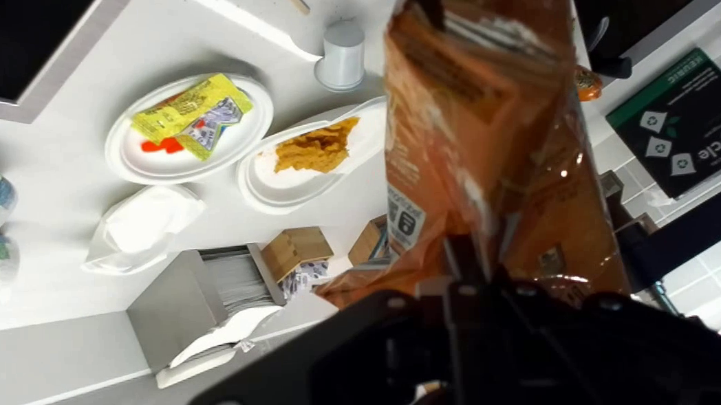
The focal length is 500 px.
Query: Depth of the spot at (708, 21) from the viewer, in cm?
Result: 116.6 centimetres
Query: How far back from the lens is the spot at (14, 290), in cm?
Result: 58.0 centimetres
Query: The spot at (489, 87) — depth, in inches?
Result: 5.0 inches
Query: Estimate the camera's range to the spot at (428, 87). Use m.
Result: 0.136 metres
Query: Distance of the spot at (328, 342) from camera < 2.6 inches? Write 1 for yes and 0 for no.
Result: 0
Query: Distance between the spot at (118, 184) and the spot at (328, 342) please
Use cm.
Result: 46.2 centimetres
